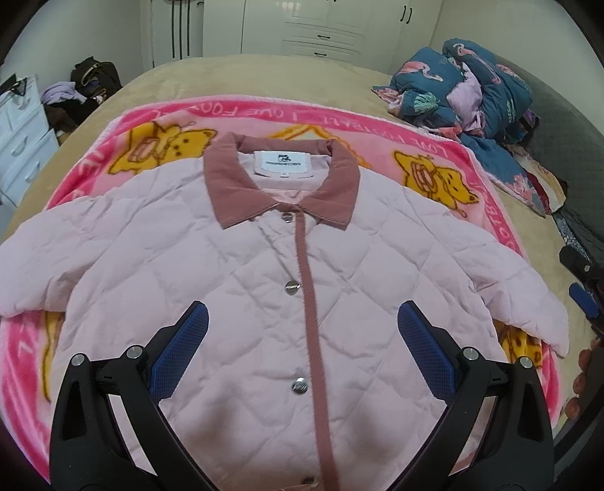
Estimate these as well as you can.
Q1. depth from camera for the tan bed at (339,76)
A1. 36.5 inches.

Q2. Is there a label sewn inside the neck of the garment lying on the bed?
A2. Yes, there is.

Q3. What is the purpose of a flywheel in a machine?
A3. A flywheel stores rotational energy and helps to keep the machine's speed steady.

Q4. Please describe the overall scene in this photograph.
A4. A pale pink quilted jacket with a darker pink collar is spread out on a pink blanket with yellow cartoon figures, which lies on a tan bed. A bundle of teal patterned fabric rests toward the upper right, and white cabinets stand in the background. Black gripper fingers with blue pads are visible at the lower edge of the view.

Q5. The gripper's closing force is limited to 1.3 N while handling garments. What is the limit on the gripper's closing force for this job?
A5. 1.3 N

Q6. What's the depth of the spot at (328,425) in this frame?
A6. 6.1 inches.

